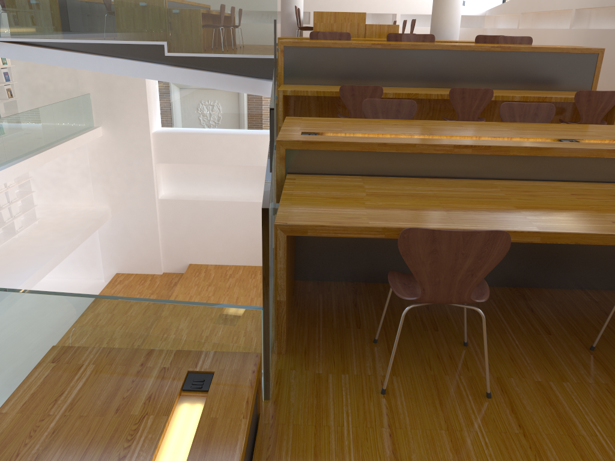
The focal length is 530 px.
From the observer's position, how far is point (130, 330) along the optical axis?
1.96 m

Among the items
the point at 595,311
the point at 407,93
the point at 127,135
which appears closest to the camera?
the point at 595,311

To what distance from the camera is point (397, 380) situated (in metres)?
2.16

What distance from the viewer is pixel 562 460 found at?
5.80 ft

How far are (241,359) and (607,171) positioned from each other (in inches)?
84.2

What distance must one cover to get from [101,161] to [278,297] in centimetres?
1187

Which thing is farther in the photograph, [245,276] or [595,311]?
[245,276]

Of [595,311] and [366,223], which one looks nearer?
[366,223]

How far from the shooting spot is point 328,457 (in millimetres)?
1763

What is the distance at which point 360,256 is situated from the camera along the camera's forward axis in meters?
2.92

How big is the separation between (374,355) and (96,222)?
11461mm

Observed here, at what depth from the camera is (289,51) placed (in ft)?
17.4

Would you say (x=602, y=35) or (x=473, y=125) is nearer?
(x=473, y=125)

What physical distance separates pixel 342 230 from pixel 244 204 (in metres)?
11.3

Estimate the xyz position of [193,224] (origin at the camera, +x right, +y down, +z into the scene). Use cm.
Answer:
(-288, -16, 1350)

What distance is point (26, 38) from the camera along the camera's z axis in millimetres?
7750

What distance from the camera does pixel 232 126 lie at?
12.8 metres

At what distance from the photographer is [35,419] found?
1572 millimetres

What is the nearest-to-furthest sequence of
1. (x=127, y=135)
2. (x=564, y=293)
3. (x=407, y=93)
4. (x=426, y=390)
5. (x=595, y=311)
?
(x=426, y=390)
(x=595, y=311)
(x=564, y=293)
(x=407, y=93)
(x=127, y=135)

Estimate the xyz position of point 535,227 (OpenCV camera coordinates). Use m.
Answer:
(0.91, -0.01, 2.12)

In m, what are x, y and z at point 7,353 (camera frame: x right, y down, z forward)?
(-1.16, 0.48, 2.06)

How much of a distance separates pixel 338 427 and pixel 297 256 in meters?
1.19

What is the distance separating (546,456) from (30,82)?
531 inches
